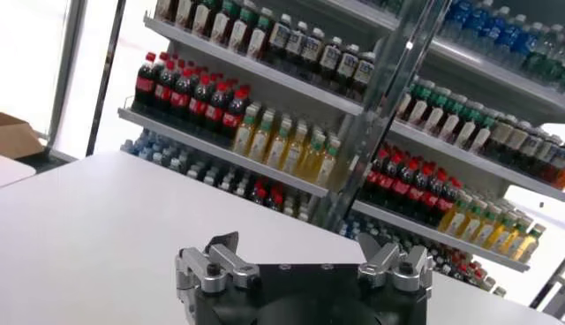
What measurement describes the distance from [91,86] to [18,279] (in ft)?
5.901

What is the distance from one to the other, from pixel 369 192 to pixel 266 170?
45.0 centimetres

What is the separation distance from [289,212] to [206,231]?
762 millimetres

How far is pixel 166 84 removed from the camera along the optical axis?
3.652 ft

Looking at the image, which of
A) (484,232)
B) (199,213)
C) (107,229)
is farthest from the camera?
(484,232)

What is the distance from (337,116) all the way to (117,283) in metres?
1.263

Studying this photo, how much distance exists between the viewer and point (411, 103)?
116.9 centimetres

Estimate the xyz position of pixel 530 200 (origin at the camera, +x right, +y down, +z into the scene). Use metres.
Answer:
(1.384, 0.188, 1.614)

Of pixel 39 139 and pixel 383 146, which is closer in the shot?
pixel 383 146

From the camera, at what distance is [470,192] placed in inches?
52.71

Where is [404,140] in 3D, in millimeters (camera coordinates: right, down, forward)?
(617, -133, 1469)

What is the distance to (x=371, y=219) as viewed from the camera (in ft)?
4.725

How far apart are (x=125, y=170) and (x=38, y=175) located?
13.9 centimetres

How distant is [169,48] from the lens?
1.395 metres

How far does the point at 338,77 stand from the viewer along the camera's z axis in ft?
3.770

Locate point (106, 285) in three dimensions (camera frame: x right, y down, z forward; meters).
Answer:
(-0.199, 0.134, 0.326)

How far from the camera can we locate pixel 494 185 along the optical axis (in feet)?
5.165

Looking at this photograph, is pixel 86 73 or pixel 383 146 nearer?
pixel 383 146

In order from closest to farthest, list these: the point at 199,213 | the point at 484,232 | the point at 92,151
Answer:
the point at 199,213 < the point at 92,151 < the point at 484,232

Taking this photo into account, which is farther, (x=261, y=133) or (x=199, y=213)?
(x=261, y=133)

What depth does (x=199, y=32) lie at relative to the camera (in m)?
1.098

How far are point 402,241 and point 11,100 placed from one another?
2393mm

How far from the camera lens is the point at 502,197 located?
1.572 meters
